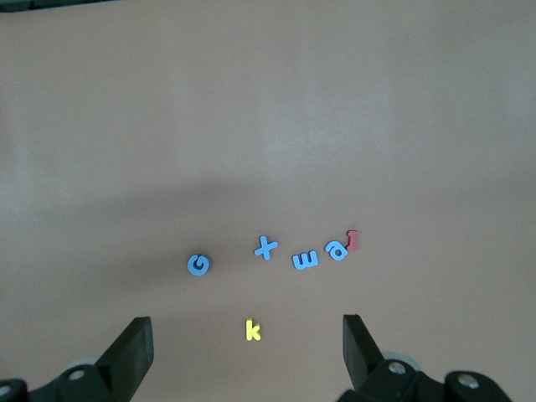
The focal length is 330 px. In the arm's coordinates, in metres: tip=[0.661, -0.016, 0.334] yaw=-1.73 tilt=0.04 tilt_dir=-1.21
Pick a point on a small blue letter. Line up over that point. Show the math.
Small blue letter: at (198, 263)
Spot straight below the gripper: (252, 220)
Error right in the picture ≈ -0.084 m
Error up in the picture ≈ -0.064 m
Picture right, in the arm's axes = (cos(yaw), sin(yaw)) = (cos(-1.73), sin(-1.73)) = (-0.159, -0.987)
Picture up, in the arm's axes = (-sin(yaw), cos(yaw)) = (0.987, -0.159)
Move = error right * picture right + error up * picture up = -0.084 * (-0.159, -0.987) + (-0.064) * (0.987, -0.159) = (-0.050, 0.093) m
Goal = tip + move = (0.661, -0.016) + (-0.050, 0.093) = (0.611, 0.077) m
Distance to move = sqrt((-0.050)^2 + 0.093^2) = 0.106 m
Lined up before moving (within 0.02 m)? 0.106 >= 0.02, so no
